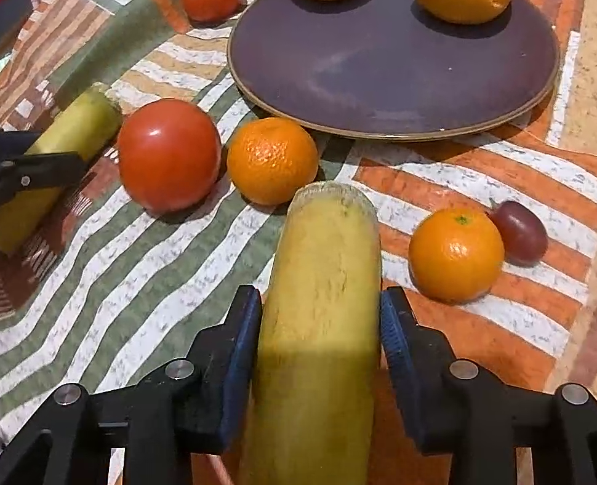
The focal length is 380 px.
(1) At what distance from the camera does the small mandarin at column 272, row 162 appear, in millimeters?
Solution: 141 mm
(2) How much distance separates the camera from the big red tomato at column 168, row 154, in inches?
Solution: 5.5 in
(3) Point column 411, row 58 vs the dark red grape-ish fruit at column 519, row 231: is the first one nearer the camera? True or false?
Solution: false
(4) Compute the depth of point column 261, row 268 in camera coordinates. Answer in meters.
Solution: 0.147 m
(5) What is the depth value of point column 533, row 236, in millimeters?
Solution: 122 mm
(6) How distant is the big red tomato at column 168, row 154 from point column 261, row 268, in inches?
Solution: 2.3 in
